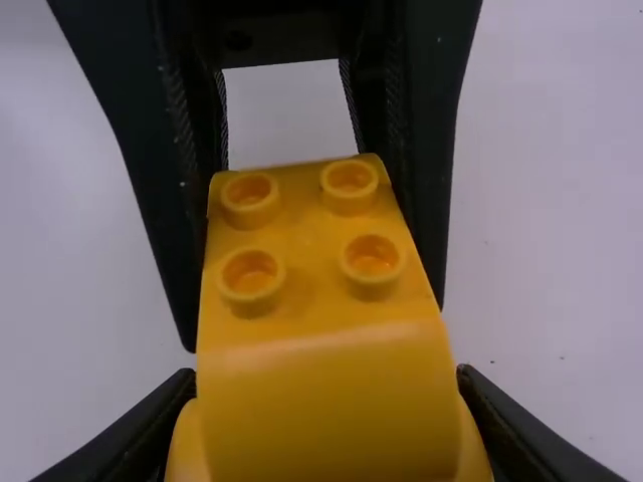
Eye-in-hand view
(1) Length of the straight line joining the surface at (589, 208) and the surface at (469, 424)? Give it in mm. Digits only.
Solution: 135
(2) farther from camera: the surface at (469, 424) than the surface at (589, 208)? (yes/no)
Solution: no
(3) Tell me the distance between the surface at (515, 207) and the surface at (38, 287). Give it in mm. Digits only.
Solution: 177
